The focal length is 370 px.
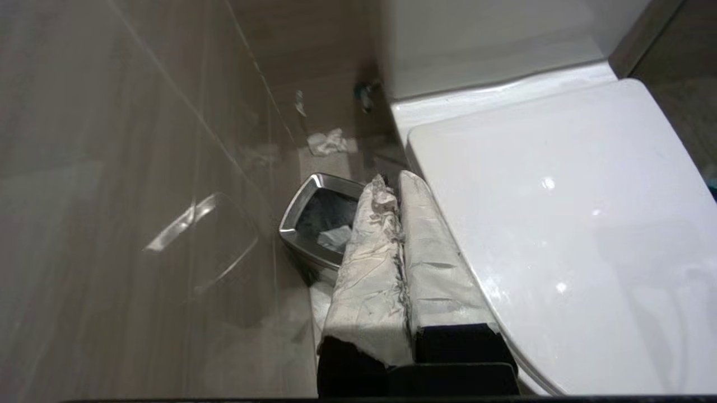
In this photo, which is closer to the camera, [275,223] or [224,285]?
[224,285]

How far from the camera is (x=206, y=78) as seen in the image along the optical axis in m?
0.603

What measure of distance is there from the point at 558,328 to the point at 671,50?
78.9 cm

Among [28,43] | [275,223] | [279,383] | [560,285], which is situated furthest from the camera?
[275,223]

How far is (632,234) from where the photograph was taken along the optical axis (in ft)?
1.596

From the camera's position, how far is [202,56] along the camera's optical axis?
0.599m

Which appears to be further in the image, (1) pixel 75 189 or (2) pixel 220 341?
(2) pixel 220 341

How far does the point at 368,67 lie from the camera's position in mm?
954

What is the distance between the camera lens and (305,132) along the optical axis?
1.163 m

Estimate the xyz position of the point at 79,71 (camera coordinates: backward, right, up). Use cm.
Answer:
(-32.1, -25.0, 12.0)

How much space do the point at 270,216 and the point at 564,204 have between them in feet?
1.829

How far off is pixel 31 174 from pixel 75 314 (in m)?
0.105

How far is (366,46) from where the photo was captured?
89.0 centimetres

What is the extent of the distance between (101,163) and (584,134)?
24.87 inches

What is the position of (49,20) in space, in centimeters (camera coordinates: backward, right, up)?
(-30.0, -25.8, 15.4)

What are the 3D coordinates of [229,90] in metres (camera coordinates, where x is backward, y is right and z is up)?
(-0.703, -0.252, 0.223)

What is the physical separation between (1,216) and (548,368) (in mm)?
537

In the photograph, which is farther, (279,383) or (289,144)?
(289,144)

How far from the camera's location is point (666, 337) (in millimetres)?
431

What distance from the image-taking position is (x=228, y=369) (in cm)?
46.0

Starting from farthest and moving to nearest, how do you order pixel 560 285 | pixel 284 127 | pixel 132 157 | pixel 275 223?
pixel 284 127 > pixel 275 223 > pixel 560 285 > pixel 132 157

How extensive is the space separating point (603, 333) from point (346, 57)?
0.796 metres

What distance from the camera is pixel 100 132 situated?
33.1 centimetres
